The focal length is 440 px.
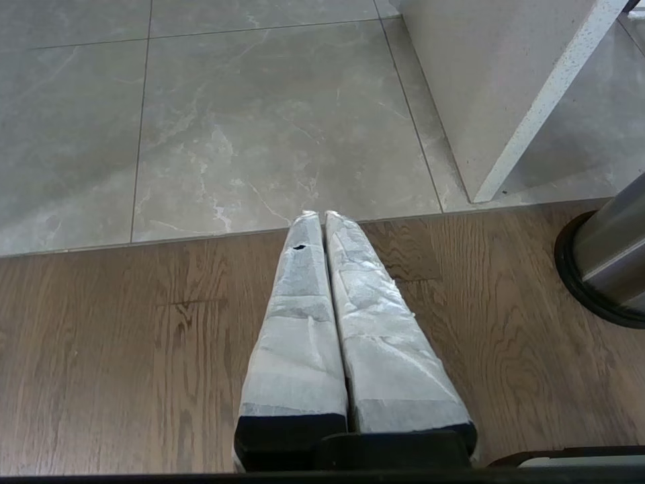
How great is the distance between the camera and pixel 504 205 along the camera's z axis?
2.947 ft

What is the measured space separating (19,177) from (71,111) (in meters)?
0.20

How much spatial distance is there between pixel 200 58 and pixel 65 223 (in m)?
0.53

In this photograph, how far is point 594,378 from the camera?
74.1 centimetres

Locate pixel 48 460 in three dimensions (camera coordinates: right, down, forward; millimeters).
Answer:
(-413, 329, 619)

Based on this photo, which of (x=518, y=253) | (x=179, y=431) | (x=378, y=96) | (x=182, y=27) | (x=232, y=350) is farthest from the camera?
(x=182, y=27)

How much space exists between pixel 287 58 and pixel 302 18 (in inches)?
6.47

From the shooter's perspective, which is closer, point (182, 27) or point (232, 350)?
point (232, 350)

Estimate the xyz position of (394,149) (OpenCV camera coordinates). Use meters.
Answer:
(0.149, -0.196, 0.957)

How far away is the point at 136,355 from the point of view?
705 millimetres

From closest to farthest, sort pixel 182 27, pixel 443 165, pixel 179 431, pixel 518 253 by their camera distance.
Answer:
pixel 179 431 < pixel 518 253 < pixel 443 165 < pixel 182 27

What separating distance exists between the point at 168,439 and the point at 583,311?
72.3cm

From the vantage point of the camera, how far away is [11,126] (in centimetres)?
93.3

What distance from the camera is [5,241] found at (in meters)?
0.79

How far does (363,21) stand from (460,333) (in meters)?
0.85

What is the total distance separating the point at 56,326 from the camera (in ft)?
2.36

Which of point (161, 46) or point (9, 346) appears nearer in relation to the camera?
point (9, 346)

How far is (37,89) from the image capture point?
0.99 meters

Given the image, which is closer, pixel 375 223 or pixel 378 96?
pixel 375 223

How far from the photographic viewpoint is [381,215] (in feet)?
2.86

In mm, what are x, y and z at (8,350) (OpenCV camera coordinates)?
(-532, 184, 694)

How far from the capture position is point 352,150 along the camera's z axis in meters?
0.95

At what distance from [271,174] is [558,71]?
51.8cm
